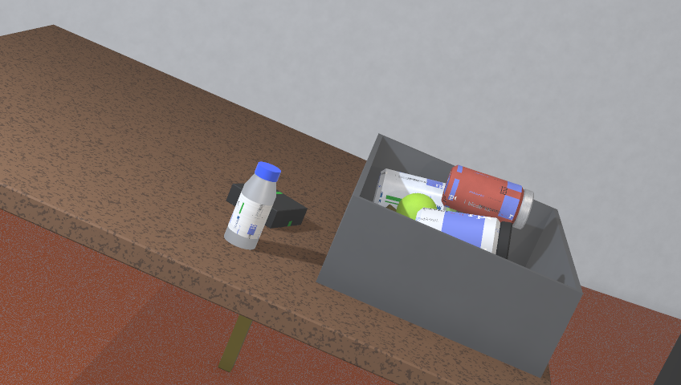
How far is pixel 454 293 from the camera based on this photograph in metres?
1.36

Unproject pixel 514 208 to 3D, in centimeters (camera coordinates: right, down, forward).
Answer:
(24.6, 2.2, 158.9)

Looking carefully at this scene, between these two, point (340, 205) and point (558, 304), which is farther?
point (340, 205)

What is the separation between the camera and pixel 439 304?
1368 mm

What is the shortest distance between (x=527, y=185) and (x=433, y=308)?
4.01 m

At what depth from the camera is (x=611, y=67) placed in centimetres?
516.3

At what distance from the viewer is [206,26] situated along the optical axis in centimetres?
481.6

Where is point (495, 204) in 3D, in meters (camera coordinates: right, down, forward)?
(0.219, 0.018, 1.590)

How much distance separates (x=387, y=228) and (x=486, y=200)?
0.28 m

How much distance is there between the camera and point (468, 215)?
1396mm

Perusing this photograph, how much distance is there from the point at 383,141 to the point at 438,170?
9.5 centimetres

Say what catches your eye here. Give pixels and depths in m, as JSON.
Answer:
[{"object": "bottle", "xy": [253, 207], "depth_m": 1.370}]

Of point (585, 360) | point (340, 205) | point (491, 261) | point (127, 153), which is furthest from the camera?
point (585, 360)

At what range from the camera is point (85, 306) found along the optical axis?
3.21 meters

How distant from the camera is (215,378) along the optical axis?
10.247 ft

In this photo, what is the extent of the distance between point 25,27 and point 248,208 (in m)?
3.61

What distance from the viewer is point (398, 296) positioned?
137.1cm

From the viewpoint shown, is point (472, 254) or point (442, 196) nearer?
point (472, 254)
